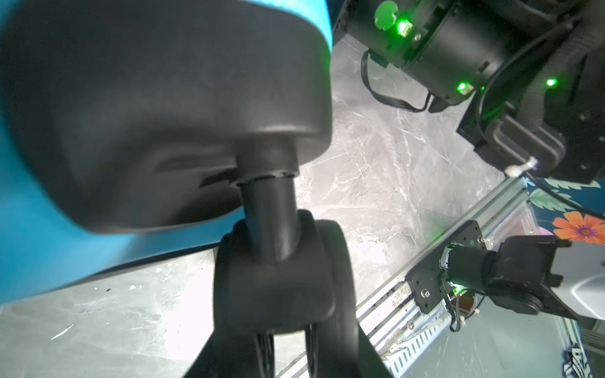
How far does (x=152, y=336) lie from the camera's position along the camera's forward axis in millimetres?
226

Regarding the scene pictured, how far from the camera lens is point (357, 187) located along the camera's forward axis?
0.33m

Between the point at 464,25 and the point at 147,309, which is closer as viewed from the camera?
the point at 464,25

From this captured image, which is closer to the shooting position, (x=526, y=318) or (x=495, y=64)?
(x=495, y=64)

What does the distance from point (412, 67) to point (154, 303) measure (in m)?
0.32

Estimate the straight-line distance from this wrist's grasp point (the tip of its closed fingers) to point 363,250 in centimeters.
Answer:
26.6

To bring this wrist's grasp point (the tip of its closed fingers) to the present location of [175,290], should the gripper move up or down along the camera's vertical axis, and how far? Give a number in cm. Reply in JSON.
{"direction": "down", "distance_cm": 5.3}

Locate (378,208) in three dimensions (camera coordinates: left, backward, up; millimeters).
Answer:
(-144, -347, -27)

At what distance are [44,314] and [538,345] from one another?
0.87 metres

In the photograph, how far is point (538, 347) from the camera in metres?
0.48

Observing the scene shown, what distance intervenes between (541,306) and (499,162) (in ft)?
0.70

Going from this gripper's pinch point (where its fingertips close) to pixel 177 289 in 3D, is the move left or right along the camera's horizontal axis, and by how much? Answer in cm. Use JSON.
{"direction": "left", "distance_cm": 12.6}

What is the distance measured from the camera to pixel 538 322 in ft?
1.59

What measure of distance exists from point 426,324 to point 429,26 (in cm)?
40.9

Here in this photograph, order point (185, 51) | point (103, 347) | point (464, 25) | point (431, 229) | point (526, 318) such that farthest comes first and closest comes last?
point (526, 318), point (431, 229), point (103, 347), point (464, 25), point (185, 51)

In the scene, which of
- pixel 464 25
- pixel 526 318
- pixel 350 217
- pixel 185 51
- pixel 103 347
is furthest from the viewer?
pixel 526 318

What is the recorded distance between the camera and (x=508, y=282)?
25.1 centimetres

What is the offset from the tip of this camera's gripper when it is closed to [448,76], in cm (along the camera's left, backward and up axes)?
(-10.8, -5.0, 12.4)

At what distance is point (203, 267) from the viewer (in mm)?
248

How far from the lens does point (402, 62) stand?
15.7cm

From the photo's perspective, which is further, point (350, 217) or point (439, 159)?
point (439, 159)

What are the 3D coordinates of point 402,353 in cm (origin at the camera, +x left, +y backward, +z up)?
(-17.9, -33.6, -24.2)

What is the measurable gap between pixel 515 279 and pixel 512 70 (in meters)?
0.24

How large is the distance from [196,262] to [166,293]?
0.132ft

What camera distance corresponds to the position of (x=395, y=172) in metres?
0.36

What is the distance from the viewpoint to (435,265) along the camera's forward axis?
37.0 cm

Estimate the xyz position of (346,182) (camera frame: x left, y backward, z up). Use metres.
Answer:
(-0.085, -0.327, 0.012)
